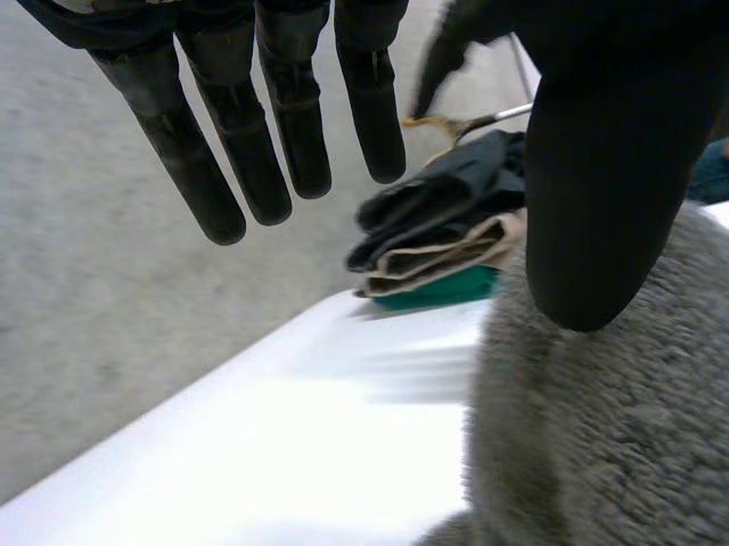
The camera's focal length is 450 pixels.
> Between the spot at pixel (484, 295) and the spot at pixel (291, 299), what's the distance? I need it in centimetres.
42.3 cm.
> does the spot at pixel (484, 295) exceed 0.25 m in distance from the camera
Yep.
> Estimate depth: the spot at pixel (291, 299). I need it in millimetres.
828 mm.
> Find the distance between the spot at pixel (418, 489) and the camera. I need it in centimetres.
24.3 cm.
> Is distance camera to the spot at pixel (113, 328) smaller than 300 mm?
Nope.
